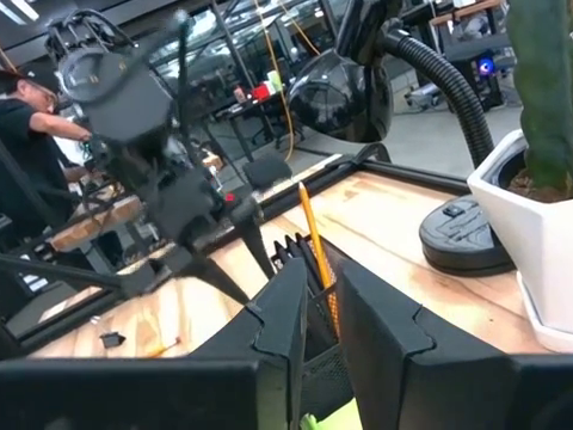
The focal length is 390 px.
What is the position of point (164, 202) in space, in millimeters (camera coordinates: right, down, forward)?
(-97, -10, 311)

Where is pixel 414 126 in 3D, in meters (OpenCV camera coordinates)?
(1.254, -0.868, 3.767)

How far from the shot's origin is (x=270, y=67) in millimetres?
4282

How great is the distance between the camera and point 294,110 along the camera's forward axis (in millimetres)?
449

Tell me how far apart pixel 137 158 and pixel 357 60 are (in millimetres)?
246

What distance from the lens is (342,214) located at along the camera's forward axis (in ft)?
2.146

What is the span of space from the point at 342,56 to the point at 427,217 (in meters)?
0.212

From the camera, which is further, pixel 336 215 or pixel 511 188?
pixel 336 215

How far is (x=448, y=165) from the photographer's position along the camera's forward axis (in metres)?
2.654

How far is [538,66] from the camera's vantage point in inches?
8.75

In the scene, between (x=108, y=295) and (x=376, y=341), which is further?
(x=108, y=295)

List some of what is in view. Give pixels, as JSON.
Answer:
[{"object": "person", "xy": [24, 120]}]

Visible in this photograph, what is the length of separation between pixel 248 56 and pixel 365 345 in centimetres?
452.5

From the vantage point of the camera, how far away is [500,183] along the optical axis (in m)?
0.281

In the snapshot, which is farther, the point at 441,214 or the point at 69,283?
the point at 69,283

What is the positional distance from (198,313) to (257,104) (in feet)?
12.758

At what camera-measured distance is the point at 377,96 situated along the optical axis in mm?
418

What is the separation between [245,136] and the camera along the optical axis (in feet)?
14.550
